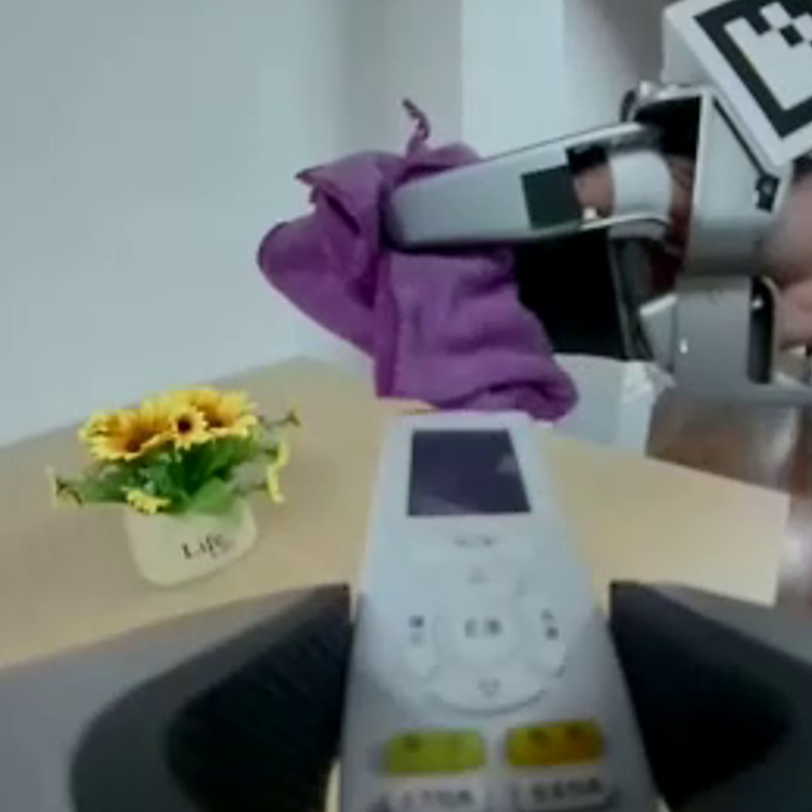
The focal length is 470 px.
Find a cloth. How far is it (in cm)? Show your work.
Pixel: (445, 329)
Opposite edges: (325, 167), (564, 413)
Apparent size = √((564 − 325)² + (413 − 167)²) = 343 px
Physical size ≈ 13.5 cm
Distance = focal length × physical size / apparent size = 470 × 13.5 / 343 = 18.5 cm
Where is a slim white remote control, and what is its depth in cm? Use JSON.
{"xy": [485, 573], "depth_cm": 11.0}
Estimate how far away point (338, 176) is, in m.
0.174
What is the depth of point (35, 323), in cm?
62.0
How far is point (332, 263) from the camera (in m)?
0.187
